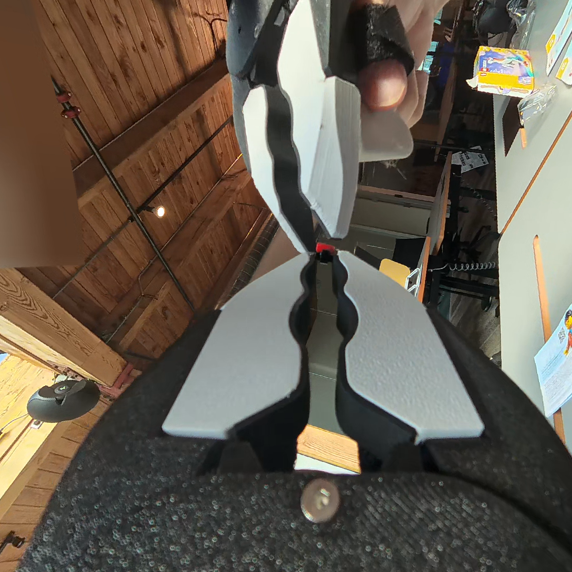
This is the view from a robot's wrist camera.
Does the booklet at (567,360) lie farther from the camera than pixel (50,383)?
no
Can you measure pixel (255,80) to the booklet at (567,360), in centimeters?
around 49 cm
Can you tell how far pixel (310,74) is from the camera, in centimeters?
around 12 cm
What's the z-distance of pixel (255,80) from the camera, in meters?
around 0.16 m
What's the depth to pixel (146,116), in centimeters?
around 309 cm
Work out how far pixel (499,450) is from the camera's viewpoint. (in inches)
around 2 in
